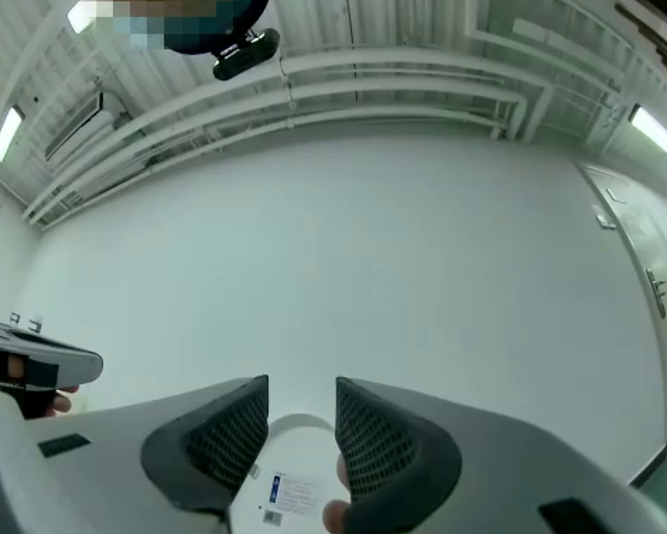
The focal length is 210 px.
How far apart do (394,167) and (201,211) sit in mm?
1146

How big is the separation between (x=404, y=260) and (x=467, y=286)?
0.26m

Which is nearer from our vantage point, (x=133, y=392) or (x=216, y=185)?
(x=133, y=392)

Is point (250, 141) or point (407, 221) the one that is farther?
point (250, 141)

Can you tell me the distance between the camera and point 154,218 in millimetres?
1154

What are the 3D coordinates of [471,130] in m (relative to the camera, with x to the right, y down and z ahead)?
(1.034, -0.996, 1.317)

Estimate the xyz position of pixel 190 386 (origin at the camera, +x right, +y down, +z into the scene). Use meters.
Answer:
(-0.530, 0.453, 0.621)

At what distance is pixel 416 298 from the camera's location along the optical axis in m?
0.74

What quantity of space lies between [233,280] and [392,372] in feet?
2.32

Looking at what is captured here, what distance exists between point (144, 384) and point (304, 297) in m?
0.80

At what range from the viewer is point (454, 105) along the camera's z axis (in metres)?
1.26

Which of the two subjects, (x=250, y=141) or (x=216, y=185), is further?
(x=250, y=141)

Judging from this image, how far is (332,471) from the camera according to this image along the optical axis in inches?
17.11

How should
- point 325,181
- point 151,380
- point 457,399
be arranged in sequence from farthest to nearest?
point 325,181, point 151,380, point 457,399

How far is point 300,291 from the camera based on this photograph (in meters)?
0.79

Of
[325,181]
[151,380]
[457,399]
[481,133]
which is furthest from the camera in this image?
[481,133]

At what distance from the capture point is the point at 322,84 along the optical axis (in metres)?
1.04

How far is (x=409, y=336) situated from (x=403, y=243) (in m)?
0.38

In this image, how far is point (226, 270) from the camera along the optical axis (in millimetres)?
874

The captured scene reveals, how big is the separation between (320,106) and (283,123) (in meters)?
0.30

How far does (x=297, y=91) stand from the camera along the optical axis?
105.5 centimetres

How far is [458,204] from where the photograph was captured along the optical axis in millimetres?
957

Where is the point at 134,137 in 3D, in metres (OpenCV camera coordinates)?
(-1.632, -1.146, 1.190)
